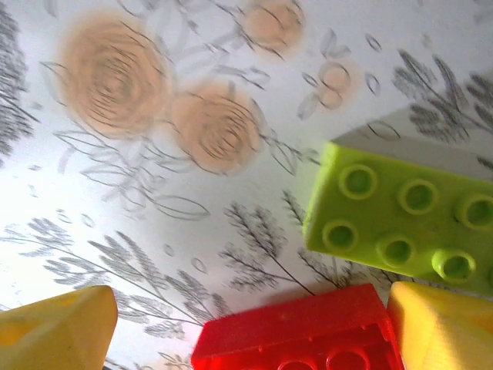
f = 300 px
Is a small rightward camera yaw a good way to centre the lime green brick @ (400,220)?
Answer:
yes
A scanner reads this picture one horizontal line at a time, beginning with the top line. Which of the red brick @ (296,332) or the lime green brick @ (400,220) does it reach first?
Answer:
the lime green brick
If a laser pointer held at the lime green brick @ (400,220) put its dot on the red brick @ (296,332), in which direction across the image was it shining, left or right?
Answer:
left
If a horizontal line sweeps down the photo from its top edge, which would it touch first, the lime green brick @ (400,220) or the red brick @ (296,332)?
Answer:
the lime green brick
